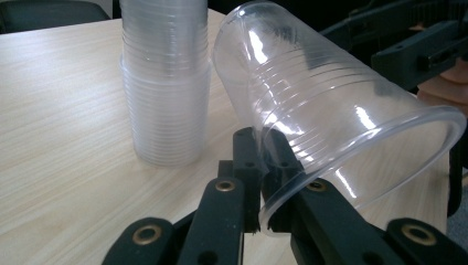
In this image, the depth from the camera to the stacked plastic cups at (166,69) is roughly 16.4 cm.
